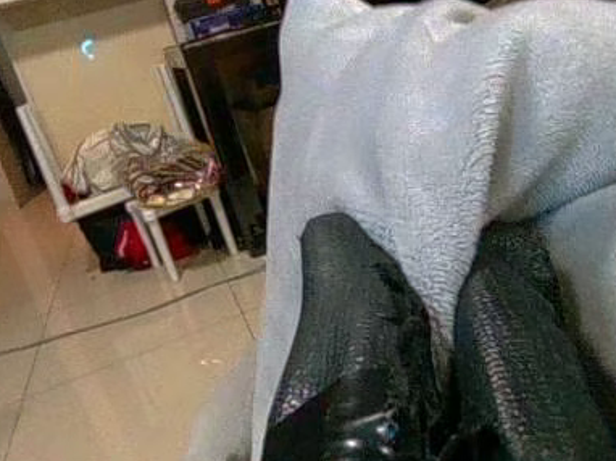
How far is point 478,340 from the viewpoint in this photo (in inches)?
2.58

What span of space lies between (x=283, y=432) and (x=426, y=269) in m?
0.025

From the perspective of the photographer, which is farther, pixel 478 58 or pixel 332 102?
pixel 332 102

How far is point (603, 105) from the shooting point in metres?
0.078

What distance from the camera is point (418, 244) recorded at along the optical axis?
78 millimetres

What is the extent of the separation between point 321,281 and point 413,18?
0.175ft

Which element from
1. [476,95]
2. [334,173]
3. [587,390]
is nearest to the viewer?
[587,390]

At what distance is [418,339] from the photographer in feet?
0.222

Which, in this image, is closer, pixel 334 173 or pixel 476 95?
pixel 476 95

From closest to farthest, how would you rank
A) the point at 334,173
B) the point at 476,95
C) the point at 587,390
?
the point at 587,390
the point at 476,95
the point at 334,173

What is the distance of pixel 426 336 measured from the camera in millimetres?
70

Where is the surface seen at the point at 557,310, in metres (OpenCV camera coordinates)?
(0.026, 0.008, 0.068)

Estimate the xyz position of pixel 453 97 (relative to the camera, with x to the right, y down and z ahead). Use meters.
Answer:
(0.019, -0.017, 0.084)

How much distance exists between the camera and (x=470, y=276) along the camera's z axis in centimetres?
7.3

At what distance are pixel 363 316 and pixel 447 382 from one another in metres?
0.011

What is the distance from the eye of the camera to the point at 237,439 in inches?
25.85

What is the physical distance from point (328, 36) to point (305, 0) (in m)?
0.035

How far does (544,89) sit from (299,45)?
0.103 meters

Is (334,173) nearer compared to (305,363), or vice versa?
(305,363)

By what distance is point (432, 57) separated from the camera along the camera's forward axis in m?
0.091

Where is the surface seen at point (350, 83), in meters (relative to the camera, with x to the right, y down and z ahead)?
(0.008, -0.026, 0.115)

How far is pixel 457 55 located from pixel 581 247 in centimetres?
3.0

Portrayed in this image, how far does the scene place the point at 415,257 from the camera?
0.078m
